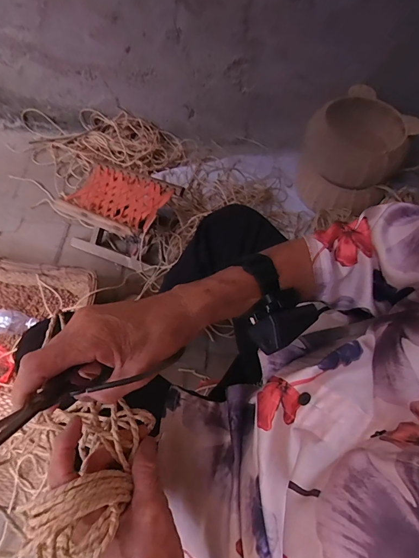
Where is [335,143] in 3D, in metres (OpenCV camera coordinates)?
(0.432, -0.464, 1.177)

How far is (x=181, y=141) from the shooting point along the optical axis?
143.2 cm

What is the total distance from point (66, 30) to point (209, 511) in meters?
1.35

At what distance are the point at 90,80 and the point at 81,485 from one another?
53.41 inches

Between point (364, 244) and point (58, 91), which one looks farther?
point (58, 91)

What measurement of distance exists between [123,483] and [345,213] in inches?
44.42

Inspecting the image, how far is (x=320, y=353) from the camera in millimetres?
355

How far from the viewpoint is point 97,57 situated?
1.18 meters

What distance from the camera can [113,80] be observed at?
4.107 feet

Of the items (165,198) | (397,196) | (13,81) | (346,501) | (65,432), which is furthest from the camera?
(13,81)

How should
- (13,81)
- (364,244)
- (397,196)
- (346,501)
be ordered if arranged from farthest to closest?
(13,81), (397,196), (364,244), (346,501)

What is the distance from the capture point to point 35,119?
4.552 ft

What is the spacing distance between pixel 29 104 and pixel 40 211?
18.44 inches

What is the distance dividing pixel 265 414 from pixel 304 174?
1.17m

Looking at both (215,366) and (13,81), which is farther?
(13,81)

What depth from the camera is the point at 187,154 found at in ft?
4.60

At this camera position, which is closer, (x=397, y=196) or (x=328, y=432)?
(x=328, y=432)

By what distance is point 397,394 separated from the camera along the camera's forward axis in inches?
9.80

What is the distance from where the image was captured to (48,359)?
0.748ft

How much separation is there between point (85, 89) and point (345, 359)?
1353mm

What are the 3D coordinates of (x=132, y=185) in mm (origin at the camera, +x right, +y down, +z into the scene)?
(-227, -276, 1023)

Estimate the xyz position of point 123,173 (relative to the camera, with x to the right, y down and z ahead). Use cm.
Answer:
(-26.0, -31.8, 104.5)

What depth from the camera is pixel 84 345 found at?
237 mm
